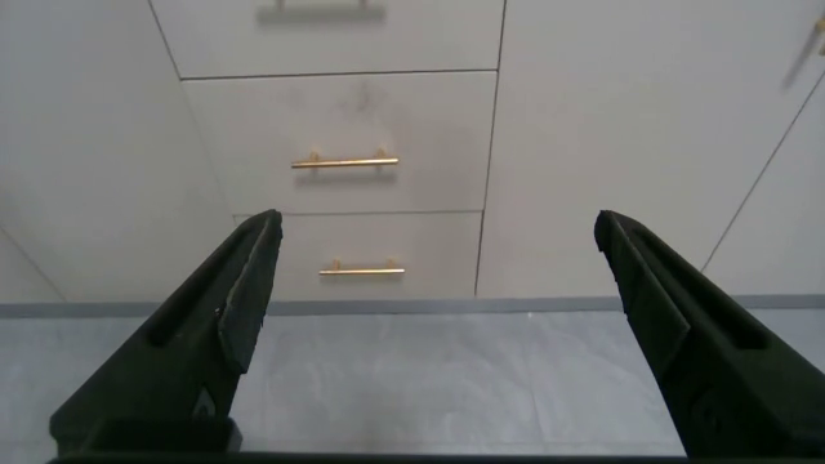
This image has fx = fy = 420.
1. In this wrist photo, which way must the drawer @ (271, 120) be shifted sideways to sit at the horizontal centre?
right
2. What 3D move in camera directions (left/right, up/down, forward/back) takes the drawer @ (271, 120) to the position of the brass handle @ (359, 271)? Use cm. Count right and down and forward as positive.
(+9.8, +22.8, +20.0)
